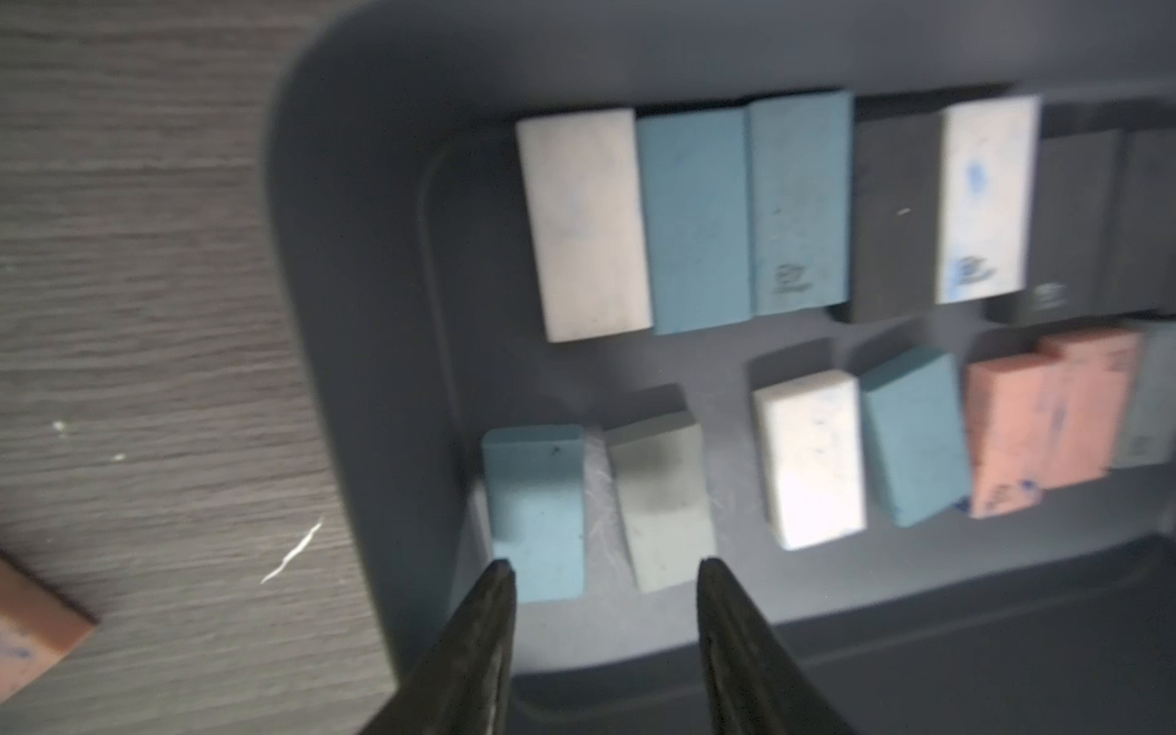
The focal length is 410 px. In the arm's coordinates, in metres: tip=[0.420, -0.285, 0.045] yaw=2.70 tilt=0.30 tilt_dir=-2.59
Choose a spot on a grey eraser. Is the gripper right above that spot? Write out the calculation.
Grey eraser: pixel (662, 503)
Where the gripper would land: (589, 542)
Offset right in the image ≈ 0.020 m
Offset up in the image ≈ 0.008 m
Image right, in the arm's axes = (cos(yaw), sin(yaw)) = (cos(2.70), sin(2.70)) = (-0.904, 0.427)
Image up, in the arm's axes = (-sin(yaw), cos(yaw)) = (-0.427, -0.904)
Move = offset right · image right + offset up · image up = 0.020 · (-0.904, 0.427) + 0.008 · (-0.427, -0.904) = (-0.021, 0.001) m
Goal = tip + move = (0.420, -0.285) + (-0.021, 0.001) = (0.399, -0.284) m
Distance to move = √((-0.021)² + 0.001²) = 0.021 m
Lined up (within 0.02 m)? 0.021 ≥ 0.02, so no
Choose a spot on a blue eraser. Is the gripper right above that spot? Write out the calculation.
Blue eraser: pixel (535, 509)
Where the gripper would land: (589, 542)
Offset right in the image ≈ -0.014 m
Offset up in the image ≈ 0.010 m
Image right, in the arm's axes = (cos(yaw), sin(yaw)) = (cos(2.70), sin(2.70)) = (-0.904, 0.427)
Image up, in the arm's axes = (-sin(yaw), cos(yaw)) = (-0.427, -0.904)
Move = offset right · image right + offset up · image up = -0.014 · (-0.904, 0.427) + 0.010 · (-0.427, -0.904) = (0.008, -0.015) m
Goal = tip + move = (0.420, -0.285) + (0.008, -0.015) = (0.428, -0.300) m
Distance to move = √(0.008² + (-0.015)²) = 0.017 m
Lined up (within 0.02 m)? 0.017 < 0.02, so yes
